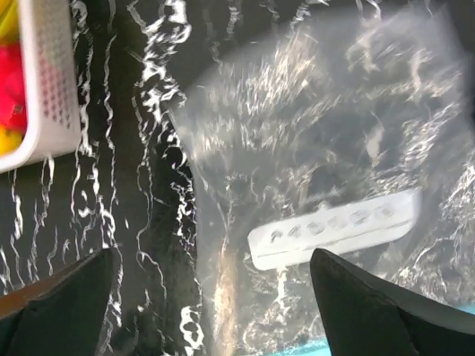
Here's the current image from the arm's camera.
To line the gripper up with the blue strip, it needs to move 9.3 cm to the right.
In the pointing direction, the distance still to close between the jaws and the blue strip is 2.5 cm.
